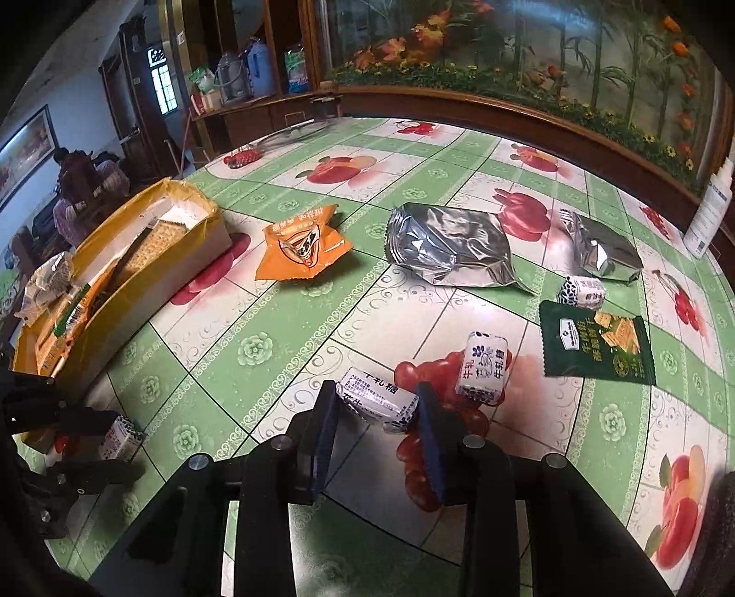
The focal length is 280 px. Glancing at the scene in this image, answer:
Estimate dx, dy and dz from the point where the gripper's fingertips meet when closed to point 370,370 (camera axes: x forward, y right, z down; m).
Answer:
(0.010, -0.003, -0.010)

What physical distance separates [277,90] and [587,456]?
1686mm

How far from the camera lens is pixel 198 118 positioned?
4.124ft

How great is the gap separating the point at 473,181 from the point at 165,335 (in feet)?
1.028

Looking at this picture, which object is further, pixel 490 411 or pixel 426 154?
pixel 426 154

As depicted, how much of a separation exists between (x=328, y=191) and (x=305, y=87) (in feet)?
4.180

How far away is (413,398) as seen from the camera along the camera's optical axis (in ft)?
0.356

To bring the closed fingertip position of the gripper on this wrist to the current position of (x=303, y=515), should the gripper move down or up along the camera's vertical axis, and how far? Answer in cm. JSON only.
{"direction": "down", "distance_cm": 4.9}

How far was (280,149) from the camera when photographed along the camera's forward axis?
1.203 feet

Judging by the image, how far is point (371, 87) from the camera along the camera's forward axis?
2.972ft

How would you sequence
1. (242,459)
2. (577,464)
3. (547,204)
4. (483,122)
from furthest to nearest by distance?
(483,122)
(547,204)
(577,464)
(242,459)

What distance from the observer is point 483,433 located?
11.5 centimetres

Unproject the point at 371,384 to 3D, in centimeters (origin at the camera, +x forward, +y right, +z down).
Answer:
(11.3, -0.1, 2.7)

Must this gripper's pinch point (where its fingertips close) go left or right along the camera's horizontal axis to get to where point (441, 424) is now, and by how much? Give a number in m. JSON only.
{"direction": "right", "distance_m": 0.022}

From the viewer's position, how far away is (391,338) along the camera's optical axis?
0.149 metres

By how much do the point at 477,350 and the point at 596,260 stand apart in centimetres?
13.0

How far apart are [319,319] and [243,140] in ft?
5.371

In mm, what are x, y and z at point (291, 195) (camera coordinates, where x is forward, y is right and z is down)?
(258, -84, -121)

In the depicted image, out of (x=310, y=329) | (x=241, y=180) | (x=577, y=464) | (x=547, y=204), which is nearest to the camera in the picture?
(x=577, y=464)

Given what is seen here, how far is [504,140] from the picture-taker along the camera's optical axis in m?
0.344

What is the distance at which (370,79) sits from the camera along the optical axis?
2.952 feet

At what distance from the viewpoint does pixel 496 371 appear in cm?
11.8

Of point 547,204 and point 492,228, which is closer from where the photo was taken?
point 492,228

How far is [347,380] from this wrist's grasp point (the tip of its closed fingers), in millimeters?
22

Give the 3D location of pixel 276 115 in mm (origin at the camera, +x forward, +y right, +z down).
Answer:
(1063, -478, -983)

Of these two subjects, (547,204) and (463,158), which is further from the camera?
(463,158)

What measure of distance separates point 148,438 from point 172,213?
0.270m
